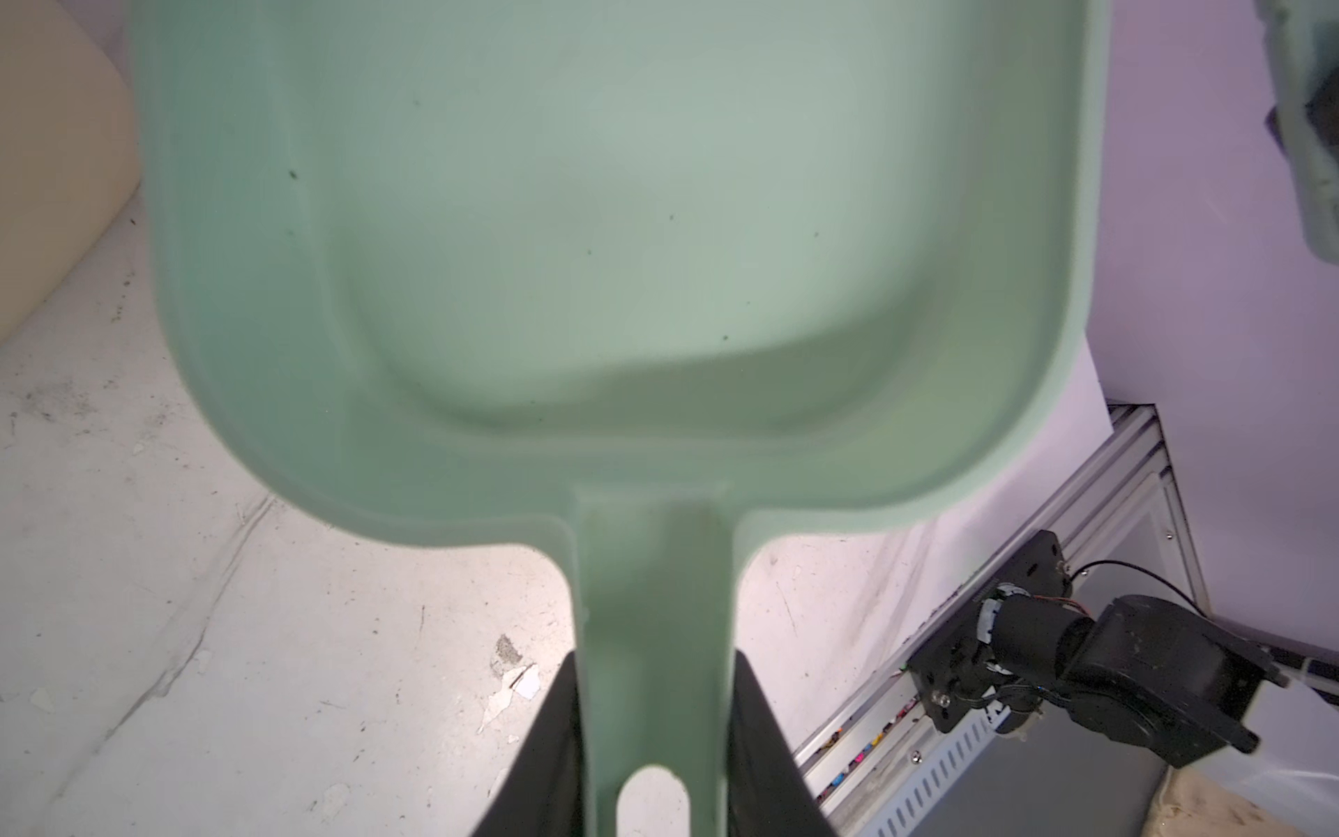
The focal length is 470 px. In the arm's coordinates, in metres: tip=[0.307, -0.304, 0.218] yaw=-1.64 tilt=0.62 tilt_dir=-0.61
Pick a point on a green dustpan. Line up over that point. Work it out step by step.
Green dustpan: at (653, 252)
Spot straight below the gripper: (654, 684)
Offset right in the picture ≈ -0.001 m
Offset up in the picture ≈ 0.079 m
Picture right, in the arm's axes = (cos(yaw), sin(yaw)) = (cos(-1.64), sin(-1.64)) = (-0.069, -0.998)
Picture up, in the arm's axes = (-sin(yaw), cos(yaw)) = (0.998, -0.069)
Move = offset right × picture right + offset up × picture up = -0.001 × (-0.069, -0.998) + 0.079 × (0.998, -0.069) = (0.079, -0.004) m
New position = tip + move = (0.307, -0.304) + (0.079, -0.004) = (0.386, -0.308) m
Distance to move = √(0.079² + (-0.004)²) = 0.079 m
Lined up before the move (within 0.02 m)? 0.079 ≥ 0.02, so no
